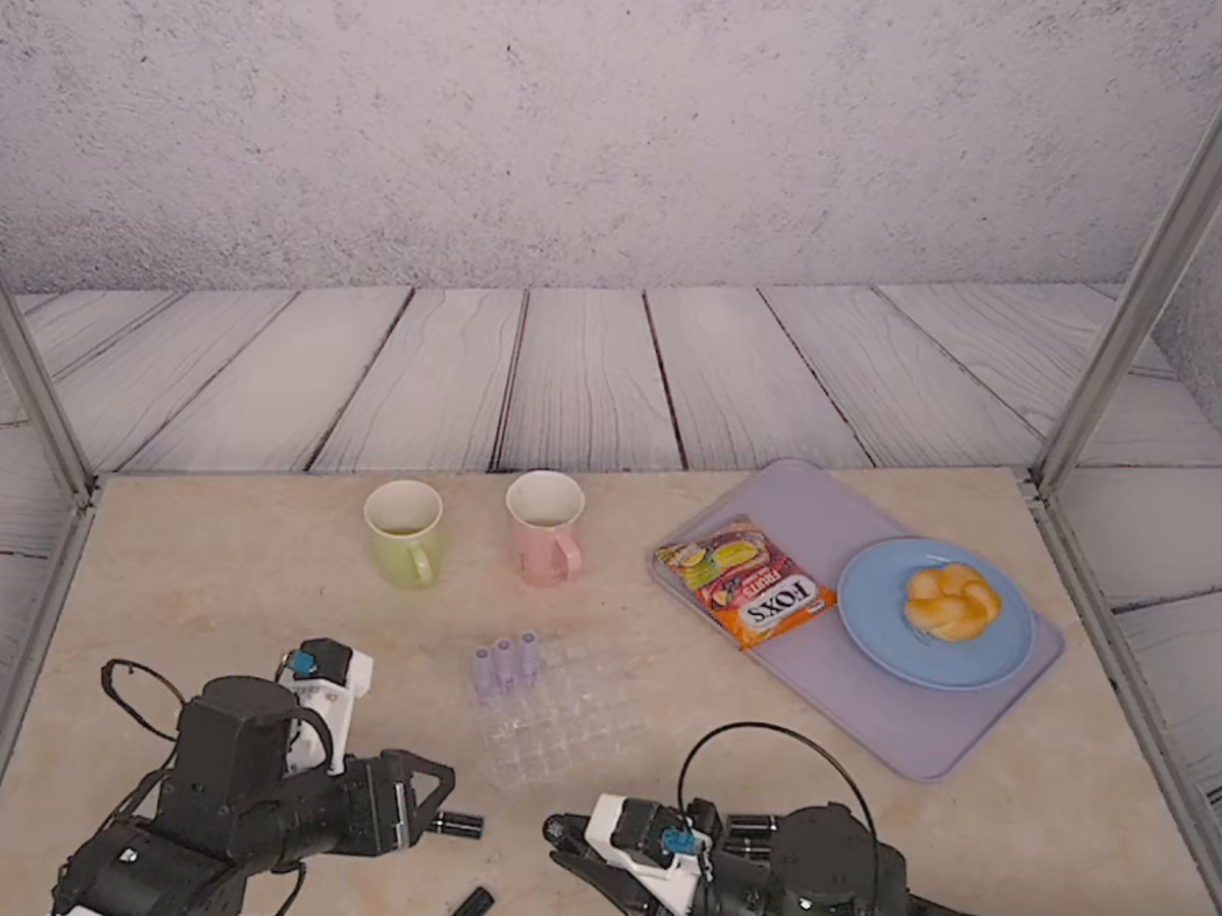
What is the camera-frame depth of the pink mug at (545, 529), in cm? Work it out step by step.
True span ≈ 12.8 cm
Edge pixels: (545, 468), (545, 590)
Span in pixels = 590 - 468 = 122 px
Focal length ≈ 1030 px
Depth = focal length × true span / span in pixels = 1030 × 12.8 / 122 = 108.1 cm
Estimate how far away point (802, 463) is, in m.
1.25
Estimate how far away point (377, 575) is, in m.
1.13
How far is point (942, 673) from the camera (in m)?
1.03
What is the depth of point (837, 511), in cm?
119.9
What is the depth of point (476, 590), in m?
1.13
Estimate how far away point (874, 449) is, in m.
1.25
